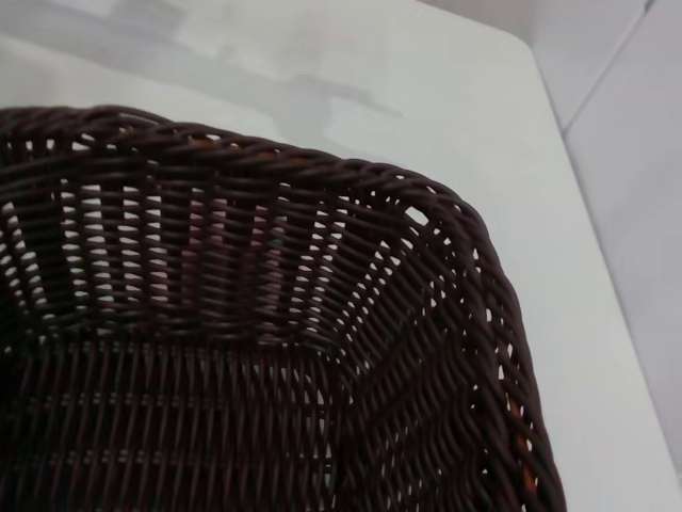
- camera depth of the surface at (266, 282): 30 centimeters
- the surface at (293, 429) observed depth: 30 centimeters
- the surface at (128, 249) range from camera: 28 centimeters
